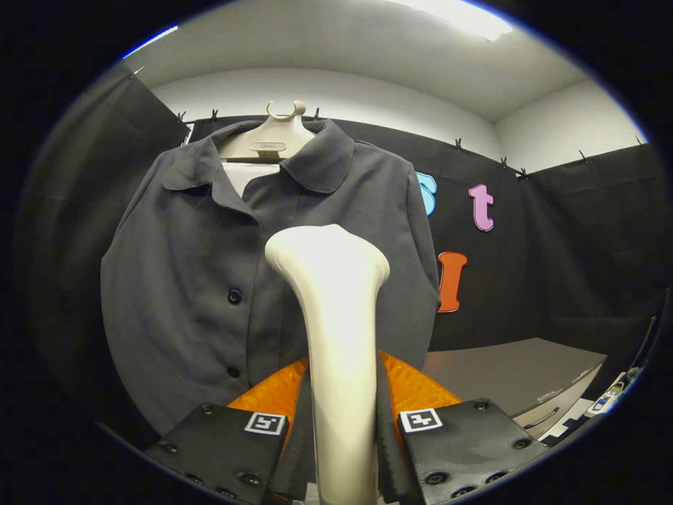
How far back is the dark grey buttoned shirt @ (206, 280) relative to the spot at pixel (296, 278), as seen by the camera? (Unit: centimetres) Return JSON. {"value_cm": 8.5}
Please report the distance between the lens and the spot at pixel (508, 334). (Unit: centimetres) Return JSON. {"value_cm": 103.0}
